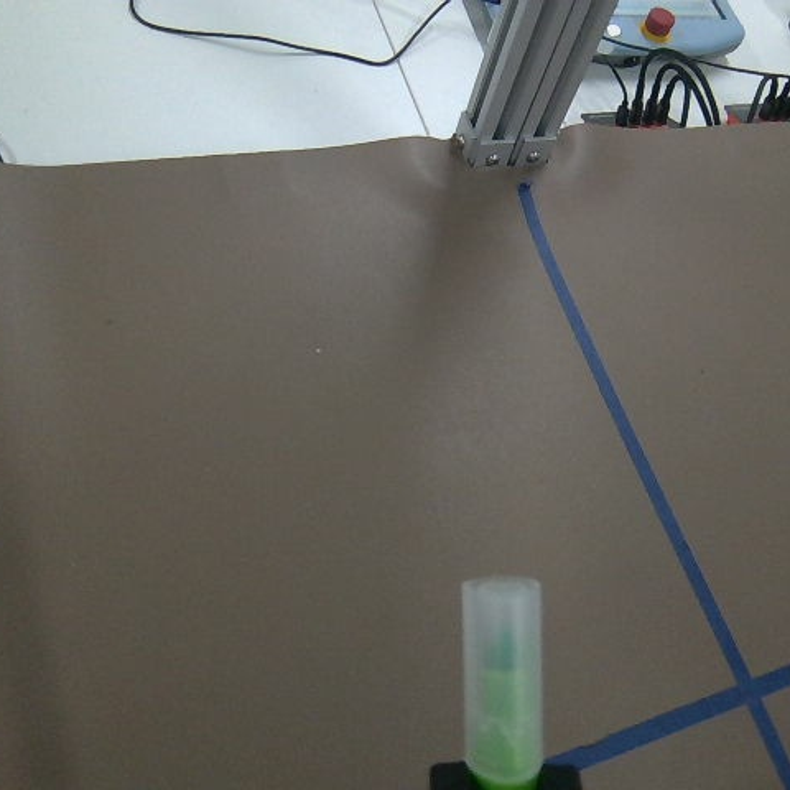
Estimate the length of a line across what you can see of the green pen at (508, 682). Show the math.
Real size: about 1.5 cm
Edge pixels: (465, 683), (541, 682)
Size in the image = sqrt((541 - 465)^2 + (683 - 682)^2) = 76 px
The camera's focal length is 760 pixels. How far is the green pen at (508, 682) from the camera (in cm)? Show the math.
Distance from the camera = focal length * real size / size in the image = 760 * 1.5 / 76 = 15.0 cm
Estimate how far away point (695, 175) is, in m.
0.599
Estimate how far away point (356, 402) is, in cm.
43.5
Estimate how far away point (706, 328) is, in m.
0.527
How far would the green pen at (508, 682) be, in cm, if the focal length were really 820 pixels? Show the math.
Distance from the camera = focal length * real size / size in the image = 820 * 1.5 / 76 = 16.2 cm
